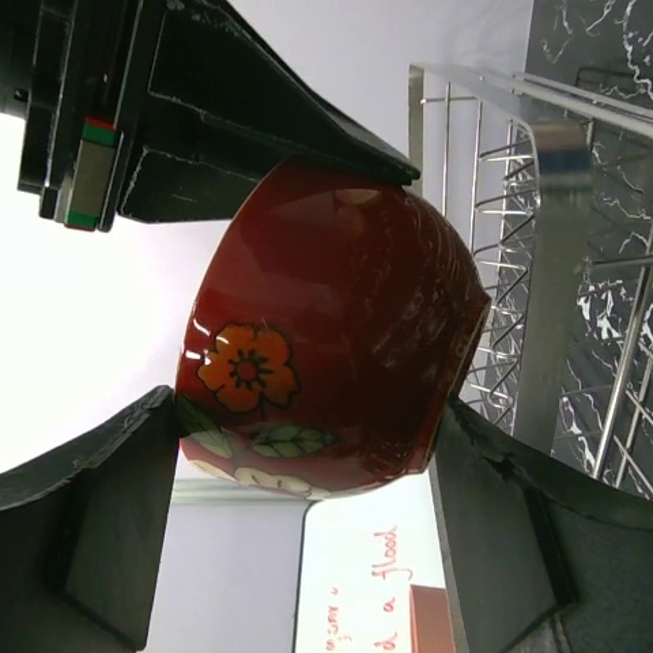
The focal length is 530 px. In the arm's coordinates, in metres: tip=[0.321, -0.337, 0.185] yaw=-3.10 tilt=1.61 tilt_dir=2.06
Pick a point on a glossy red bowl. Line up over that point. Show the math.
Glossy red bowl: pixel (339, 312)
Going straight down, the gripper lands: right of the picture
Error right in the picture ≈ -0.034 m
Error up in the picture ≈ -0.015 m
Picture right, in the arm's axes = (cos(yaw), sin(yaw)) = (cos(-3.10), sin(-3.10)) = (-0.999, -0.042)
Picture up, in the arm's axes = (-sin(yaw), cos(yaw)) = (0.042, -0.999)
Move = error right × picture right + error up × picture up = -0.034 × (-0.999, -0.042) + (-0.015) × (0.042, -0.999) = (0.033, 0.016) m
Target = tip + move = (0.321, -0.337) + (0.033, 0.016) = (0.354, -0.321) m
Distance to move = √(0.033² + 0.016²) = 0.037 m
Lined up already (within 0.02 m)? 0.037 ≥ 0.02, so no
